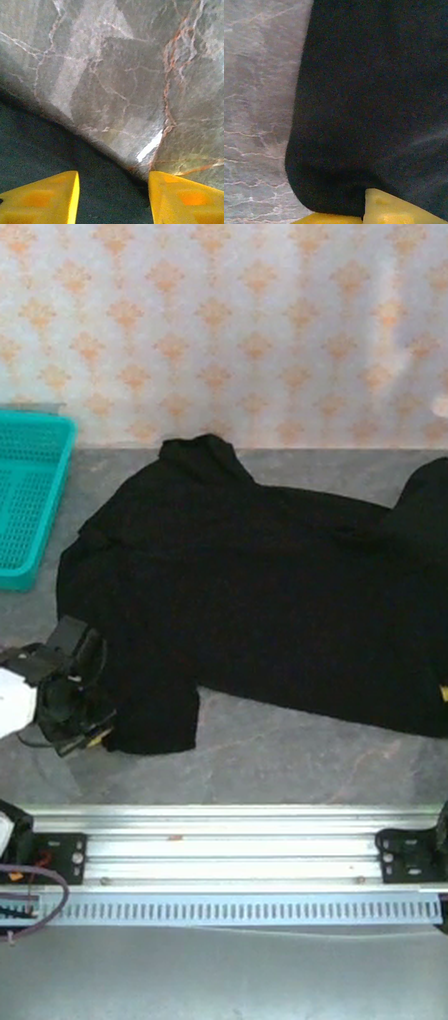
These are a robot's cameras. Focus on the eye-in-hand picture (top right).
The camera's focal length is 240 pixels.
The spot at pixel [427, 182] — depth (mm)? ~110 millimetres
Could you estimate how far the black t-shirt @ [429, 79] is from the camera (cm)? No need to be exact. ~9 centimetres
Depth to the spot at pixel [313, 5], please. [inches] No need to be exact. ~3 inches
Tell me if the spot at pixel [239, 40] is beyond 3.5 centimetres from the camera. Yes
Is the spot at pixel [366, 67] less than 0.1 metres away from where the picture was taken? Yes
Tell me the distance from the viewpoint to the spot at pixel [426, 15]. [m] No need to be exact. ~0.08 metres
